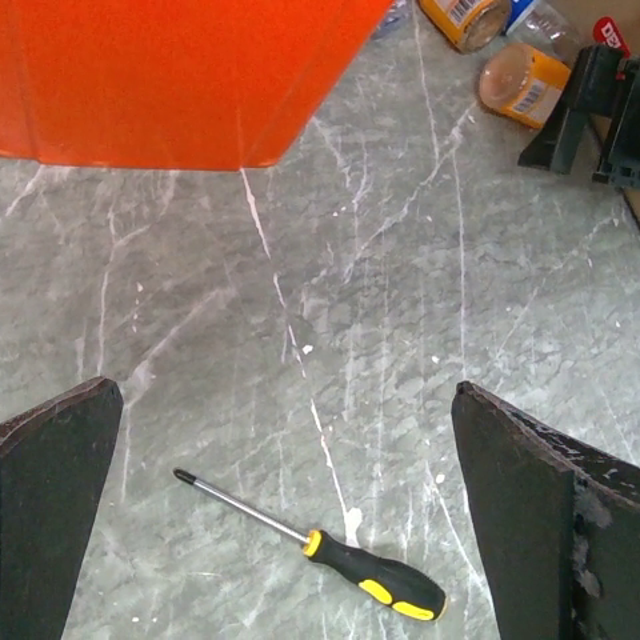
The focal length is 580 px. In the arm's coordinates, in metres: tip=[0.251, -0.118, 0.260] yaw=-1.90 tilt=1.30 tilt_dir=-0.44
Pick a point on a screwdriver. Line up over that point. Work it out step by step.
Screwdriver: at (394, 583)
Going straight down, the gripper lands at: (151, 487)
Gap right in the picture: about 0.157 m
Gap up in the picture: about -0.055 m
Picture right, in the arm's axes = (cos(yaw), sin(yaw)) = (cos(-1.90), sin(-1.90)) = (-0.323, -0.946)
Picture up, in the arm's axes = (-sin(yaw), cos(yaw)) = (0.946, -0.323)
Move = gap right * picture right + gap up * picture up = 0.157 * (-0.323, -0.946) + (-0.055) * (0.946, -0.323) = (-0.103, -0.131) m
New position = tip + move = (0.251, -0.118) + (-0.103, -0.131) = (0.148, -0.249) m
Length of the move = sqrt((-0.103)^2 + (-0.131)^2) = 0.167 m
Lined up before the move (within 0.02 m)? 0.167 >= 0.02, so no
